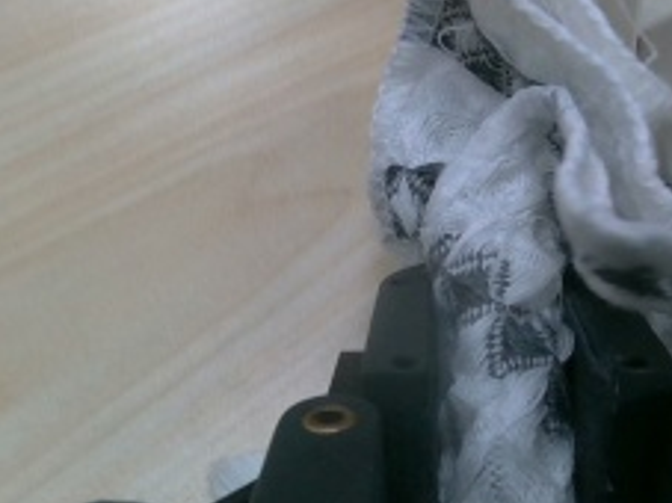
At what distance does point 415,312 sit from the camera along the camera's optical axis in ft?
0.294

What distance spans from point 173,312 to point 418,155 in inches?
2.63

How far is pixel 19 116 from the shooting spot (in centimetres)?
17.0

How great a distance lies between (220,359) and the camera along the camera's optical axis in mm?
138

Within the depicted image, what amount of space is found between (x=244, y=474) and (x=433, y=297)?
0.058 metres

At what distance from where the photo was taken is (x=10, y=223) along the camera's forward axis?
15.6 centimetres

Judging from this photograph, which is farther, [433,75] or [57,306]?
[57,306]

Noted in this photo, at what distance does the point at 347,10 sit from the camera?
18.7 centimetres

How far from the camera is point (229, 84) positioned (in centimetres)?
17.4

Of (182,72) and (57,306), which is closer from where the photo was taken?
(57,306)

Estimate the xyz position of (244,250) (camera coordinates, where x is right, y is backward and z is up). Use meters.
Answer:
(-0.020, -0.151, 0.000)

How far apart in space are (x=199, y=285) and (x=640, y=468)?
101 millimetres

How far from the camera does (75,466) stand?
0.424 ft

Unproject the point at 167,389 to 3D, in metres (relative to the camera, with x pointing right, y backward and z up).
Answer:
(-0.034, -0.136, -0.028)

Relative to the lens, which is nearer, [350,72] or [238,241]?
[238,241]

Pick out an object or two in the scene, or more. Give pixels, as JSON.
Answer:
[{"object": "white patterned cloth", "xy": [575, 176]}]

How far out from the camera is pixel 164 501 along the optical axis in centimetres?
12.5
